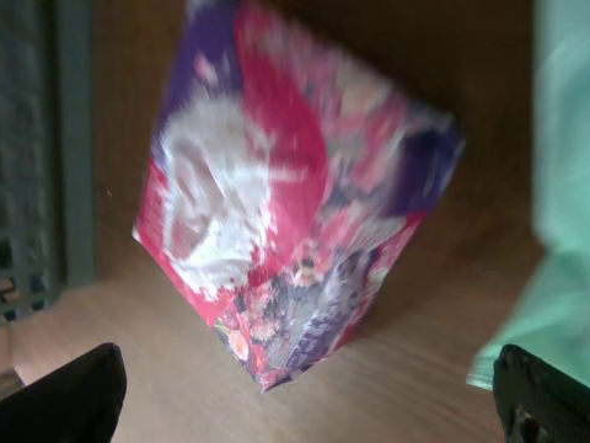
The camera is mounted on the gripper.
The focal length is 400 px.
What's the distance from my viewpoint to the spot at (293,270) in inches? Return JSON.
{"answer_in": 5.7}
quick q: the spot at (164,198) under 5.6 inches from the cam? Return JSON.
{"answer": false}
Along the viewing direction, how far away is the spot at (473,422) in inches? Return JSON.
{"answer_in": 6.6}
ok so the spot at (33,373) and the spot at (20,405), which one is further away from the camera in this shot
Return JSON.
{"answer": "spot at (33,373)"}
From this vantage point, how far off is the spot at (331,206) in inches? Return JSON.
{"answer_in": 5.0}
